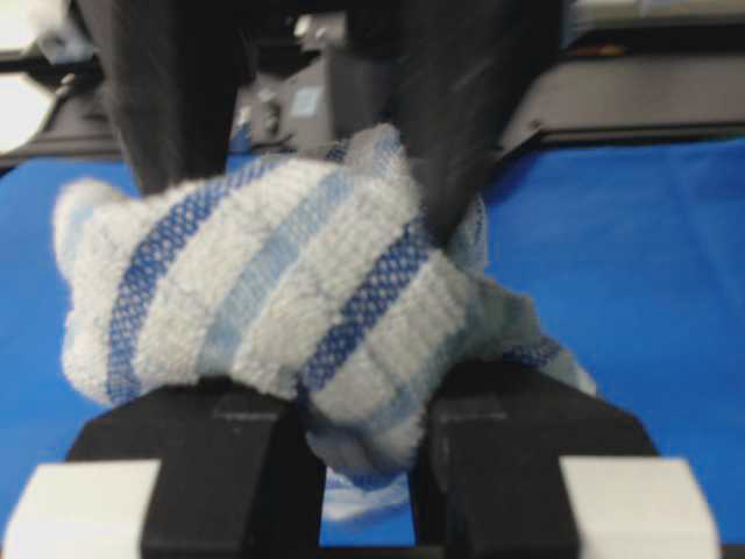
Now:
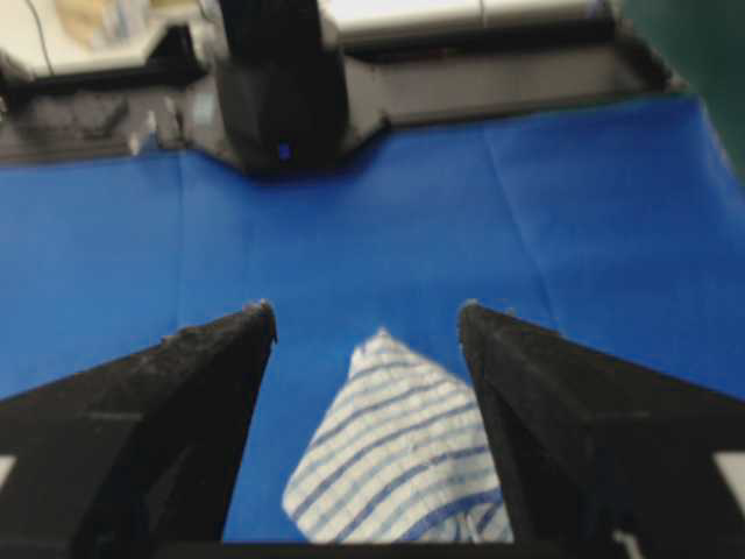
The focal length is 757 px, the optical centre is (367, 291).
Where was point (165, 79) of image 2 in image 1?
[265, 67]
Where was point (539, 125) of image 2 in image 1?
[739, 148]
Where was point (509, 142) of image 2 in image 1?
[699, 169]
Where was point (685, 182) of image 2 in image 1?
out of view
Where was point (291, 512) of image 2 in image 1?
out of view
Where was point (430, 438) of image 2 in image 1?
out of view
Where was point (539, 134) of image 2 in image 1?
[740, 160]
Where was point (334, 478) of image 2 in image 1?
out of view
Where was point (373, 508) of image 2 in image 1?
out of view
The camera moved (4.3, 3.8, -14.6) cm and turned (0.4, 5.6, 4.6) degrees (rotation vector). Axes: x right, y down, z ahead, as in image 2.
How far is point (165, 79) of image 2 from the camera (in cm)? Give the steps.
In image 1: (265, 67)
Lens distortion: small
Corrected for the turn = (265, 67) rotated by (-0.4, -5.6, -4.6) degrees = (171, 81)
Shift in x = 171 - 165 = 6 px, too small to triangulate
Depth ≈ 81.5 cm
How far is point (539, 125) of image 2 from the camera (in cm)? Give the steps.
In image 1: (739, 148)
Lens distortion: small
Corrected for the turn = (739, 148) rotated by (-0.4, -5.6, -4.6) degrees = (639, 134)
Shift in x = 639 - 539 = 100 px
Pixels from centre = 639 - 367 = 272 px
Depth = (focal length × move right - pixels from centre × move ahead) / shift = (757 × 4.3 - 272 × (-14.6)) / 100 = (3255.1 - (-3971.2)) / 100 = 7226.3 / 100 = 72.3 cm
